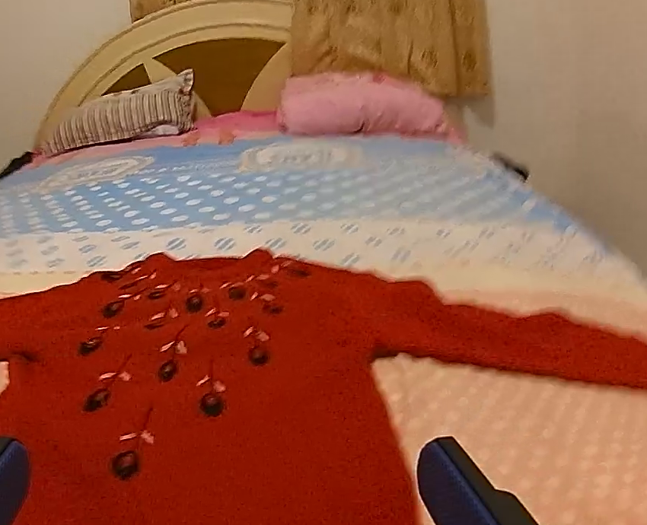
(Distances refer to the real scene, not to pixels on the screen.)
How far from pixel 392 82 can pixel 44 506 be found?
1.736 metres

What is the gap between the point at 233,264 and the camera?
596 mm

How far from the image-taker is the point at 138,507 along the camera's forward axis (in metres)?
0.254

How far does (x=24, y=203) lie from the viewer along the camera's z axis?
95.9 centimetres

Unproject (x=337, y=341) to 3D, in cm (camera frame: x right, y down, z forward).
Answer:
(1.3, 7.0, 42.0)

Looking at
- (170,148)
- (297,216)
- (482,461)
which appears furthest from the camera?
(170,148)

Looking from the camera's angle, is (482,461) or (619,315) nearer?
(482,461)

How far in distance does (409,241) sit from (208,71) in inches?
59.63

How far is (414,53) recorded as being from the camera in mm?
1798

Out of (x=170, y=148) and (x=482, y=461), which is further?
(x=170, y=148)

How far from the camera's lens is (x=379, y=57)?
5.907 ft

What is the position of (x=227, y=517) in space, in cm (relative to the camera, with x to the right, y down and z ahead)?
(-5.4, 15.8, 25.6)

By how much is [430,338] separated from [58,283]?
1.587 feet

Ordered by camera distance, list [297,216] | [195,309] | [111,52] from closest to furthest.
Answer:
1. [195,309]
2. [297,216]
3. [111,52]

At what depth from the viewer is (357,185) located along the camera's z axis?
936 mm

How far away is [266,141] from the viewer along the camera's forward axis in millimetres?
1391

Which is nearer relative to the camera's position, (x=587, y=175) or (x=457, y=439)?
(x=457, y=439)

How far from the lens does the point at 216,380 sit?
0.371m

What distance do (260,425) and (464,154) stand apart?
1132mm

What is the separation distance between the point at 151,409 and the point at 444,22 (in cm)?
192.8

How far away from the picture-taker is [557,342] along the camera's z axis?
1.406 feet

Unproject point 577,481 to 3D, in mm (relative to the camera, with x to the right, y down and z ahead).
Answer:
(192, 146, 275)

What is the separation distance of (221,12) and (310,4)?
369 millimetres
